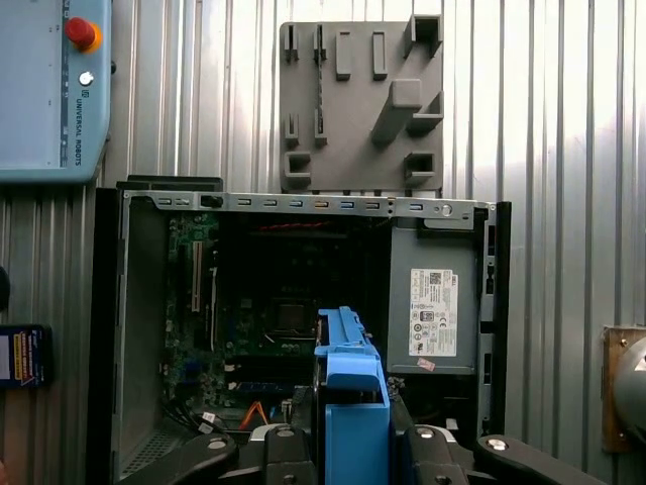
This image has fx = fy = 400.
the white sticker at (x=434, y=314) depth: 35.7 centimetres
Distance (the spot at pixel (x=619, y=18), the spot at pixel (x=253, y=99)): 49.3 centimetres
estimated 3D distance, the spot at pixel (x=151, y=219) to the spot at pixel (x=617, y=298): 58.4 centimetres
